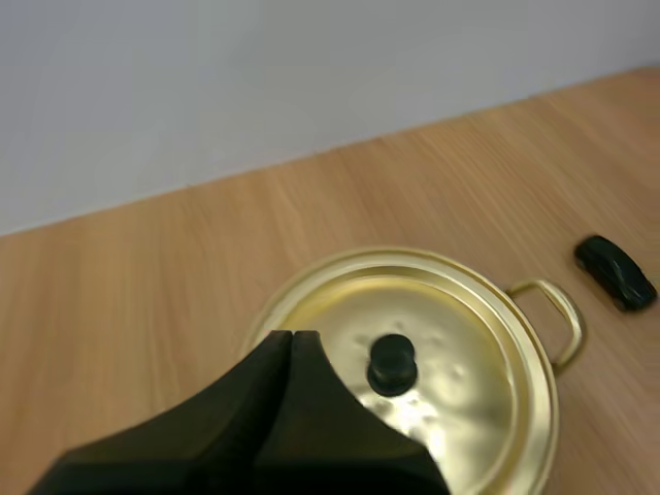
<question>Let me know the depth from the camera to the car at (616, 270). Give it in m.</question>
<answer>0.310 meters</answer>
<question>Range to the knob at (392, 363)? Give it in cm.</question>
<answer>21.0 centimeters</answer>
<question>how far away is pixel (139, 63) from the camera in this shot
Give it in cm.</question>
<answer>32.5 centimeters</answer>
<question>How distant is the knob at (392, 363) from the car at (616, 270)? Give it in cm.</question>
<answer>21.8 centimeters</answer>
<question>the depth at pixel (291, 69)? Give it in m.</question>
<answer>0.371 meters</answer>
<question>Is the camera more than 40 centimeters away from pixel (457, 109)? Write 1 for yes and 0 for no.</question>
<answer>1</answer>
